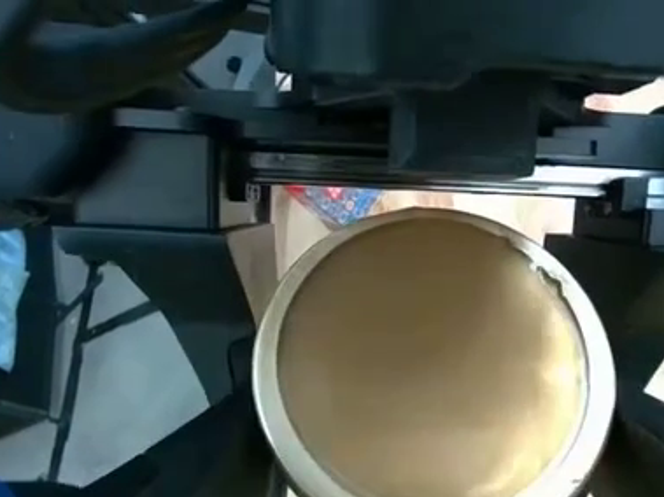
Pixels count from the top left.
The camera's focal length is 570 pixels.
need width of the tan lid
0.050 m
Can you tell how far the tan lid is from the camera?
0.092 m
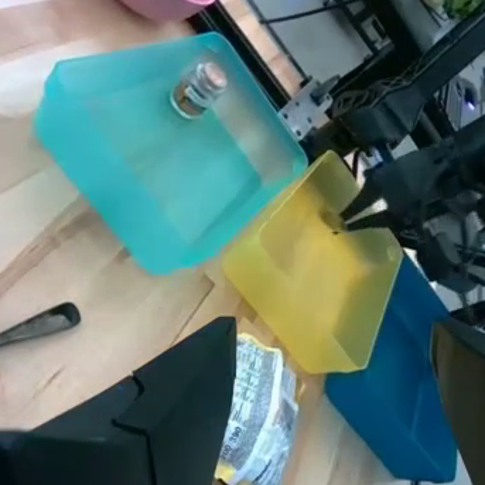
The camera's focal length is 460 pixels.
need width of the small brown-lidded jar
0.039 m
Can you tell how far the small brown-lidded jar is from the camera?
0.487 m
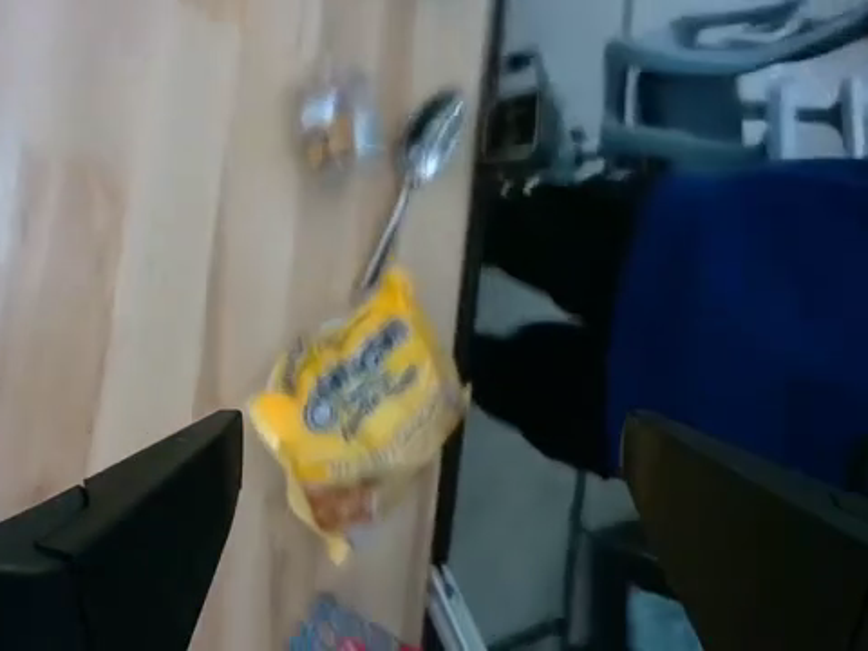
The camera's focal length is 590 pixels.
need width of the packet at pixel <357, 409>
0.111 m
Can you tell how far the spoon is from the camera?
0.370 m
